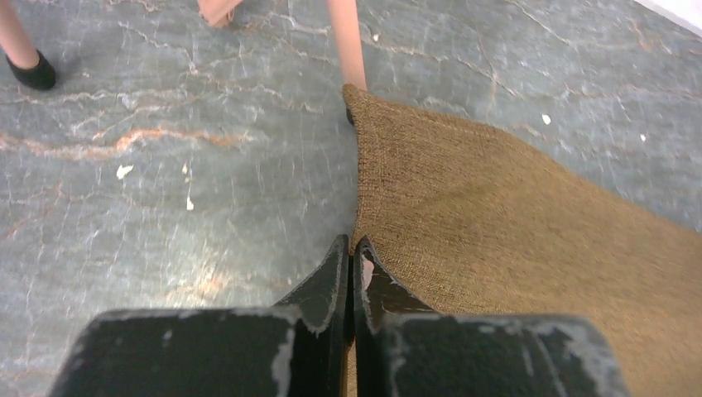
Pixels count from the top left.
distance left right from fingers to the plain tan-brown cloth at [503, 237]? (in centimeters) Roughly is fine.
right by 11 cm
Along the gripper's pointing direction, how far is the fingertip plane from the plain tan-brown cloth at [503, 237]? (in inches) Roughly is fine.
3 in
